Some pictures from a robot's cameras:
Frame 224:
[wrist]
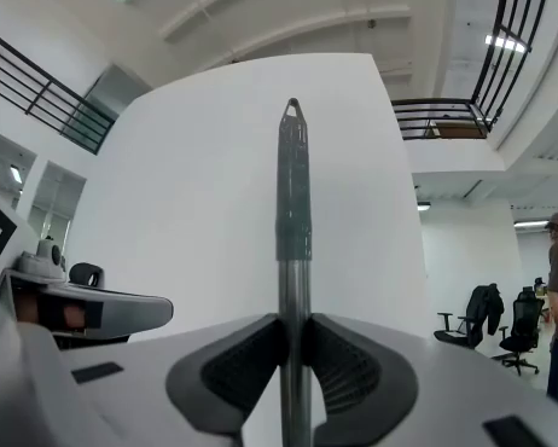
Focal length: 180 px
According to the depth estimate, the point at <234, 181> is 0.530 m from the camera.
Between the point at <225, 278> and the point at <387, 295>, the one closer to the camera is the point at <387, 295>.
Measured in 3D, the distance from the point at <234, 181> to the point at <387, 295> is 0.482 m.
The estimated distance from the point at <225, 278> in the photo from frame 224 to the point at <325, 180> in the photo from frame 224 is 0.345 m.
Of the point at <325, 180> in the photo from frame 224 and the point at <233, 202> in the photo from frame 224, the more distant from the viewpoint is the point at <233, 202> in the photo from frame 224.
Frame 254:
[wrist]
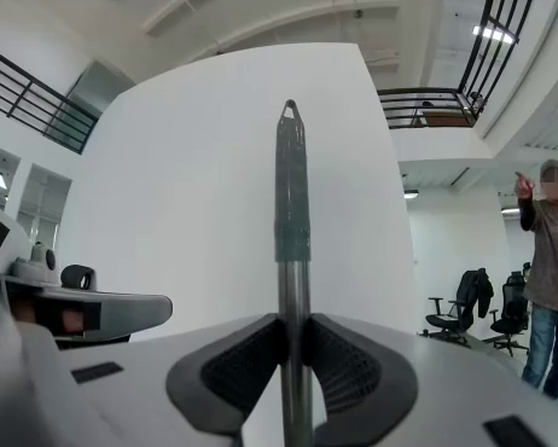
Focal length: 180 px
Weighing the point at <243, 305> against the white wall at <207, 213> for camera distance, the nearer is the point at <243, 305>.
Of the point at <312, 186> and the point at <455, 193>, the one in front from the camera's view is the point at <312, 186>.
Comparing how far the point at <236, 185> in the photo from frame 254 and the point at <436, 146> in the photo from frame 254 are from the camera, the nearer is the point at <236, 185> in the photo from frame 254.
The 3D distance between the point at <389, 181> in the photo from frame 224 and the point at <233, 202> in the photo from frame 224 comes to 0.400 m.
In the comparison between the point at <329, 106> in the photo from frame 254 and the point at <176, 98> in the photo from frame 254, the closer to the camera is the point at <329, 106> in the photo from frame 254.
